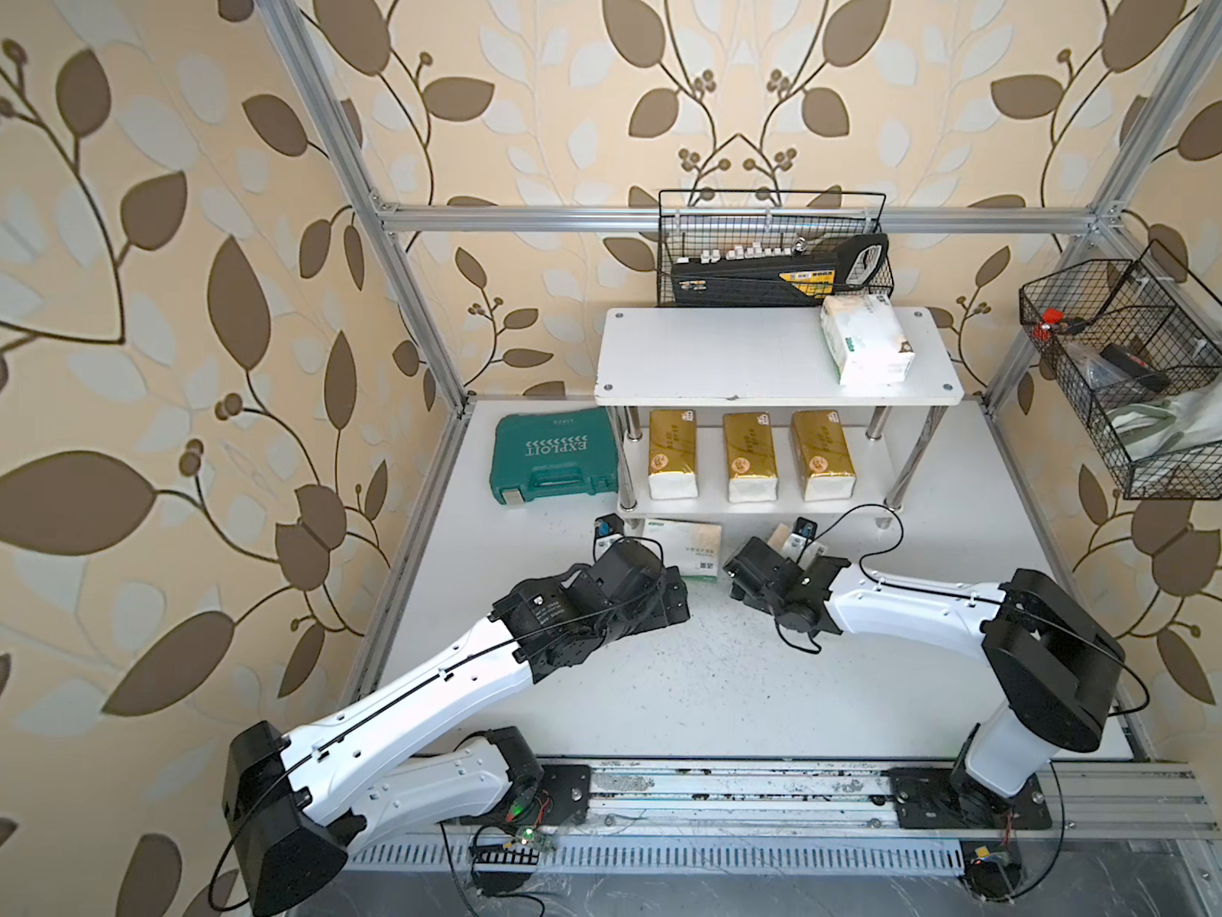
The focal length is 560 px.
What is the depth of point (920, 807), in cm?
74.1
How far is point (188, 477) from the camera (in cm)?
61.6
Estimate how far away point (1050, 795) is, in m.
0.747
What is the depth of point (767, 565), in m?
0.697
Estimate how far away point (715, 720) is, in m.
0.823
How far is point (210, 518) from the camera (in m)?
0.644
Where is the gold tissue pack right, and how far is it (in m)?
(826, 468), 0.935 m
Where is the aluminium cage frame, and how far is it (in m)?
(402, 229), 0.966 m
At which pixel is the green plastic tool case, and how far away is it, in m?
(557, 452), 1.070 m
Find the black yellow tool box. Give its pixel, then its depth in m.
(796, 272), 0.819 m
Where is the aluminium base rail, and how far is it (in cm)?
(641, 818), 74.0 cm
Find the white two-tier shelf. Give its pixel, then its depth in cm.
(716, 363), 79.6 cm
